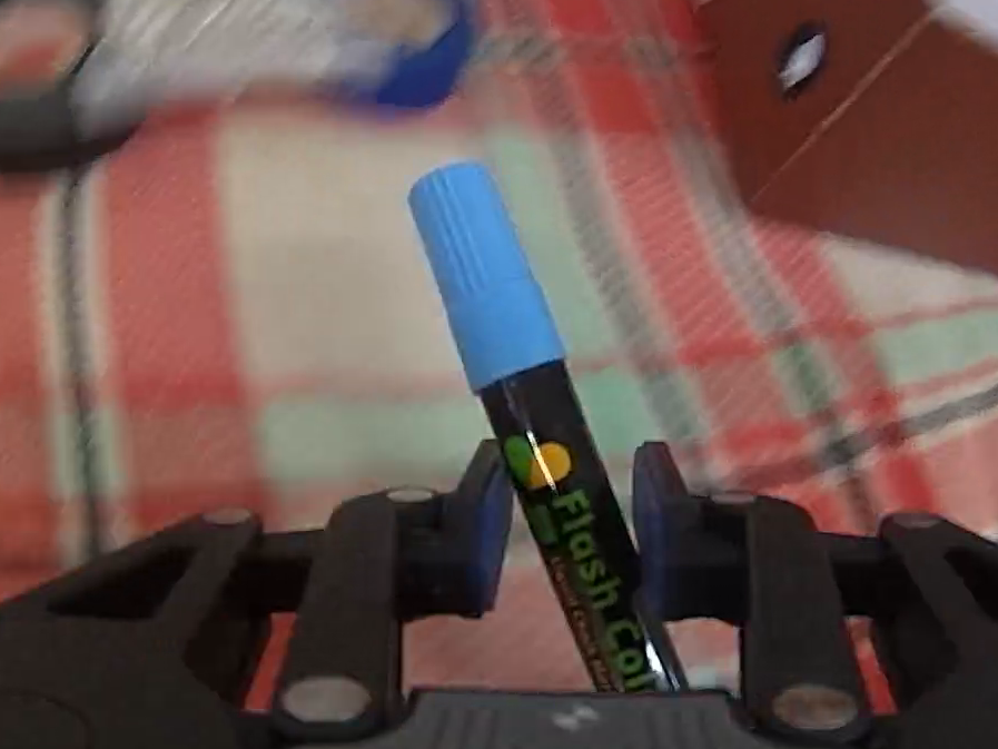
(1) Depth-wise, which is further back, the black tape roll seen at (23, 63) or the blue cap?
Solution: black tape roll
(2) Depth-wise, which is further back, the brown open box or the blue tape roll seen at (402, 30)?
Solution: blue tape roll
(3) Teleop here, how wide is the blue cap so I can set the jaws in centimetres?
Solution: 1.5
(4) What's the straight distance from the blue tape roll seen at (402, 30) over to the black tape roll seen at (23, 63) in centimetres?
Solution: 10.9
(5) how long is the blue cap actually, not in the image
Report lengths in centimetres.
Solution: 3.5
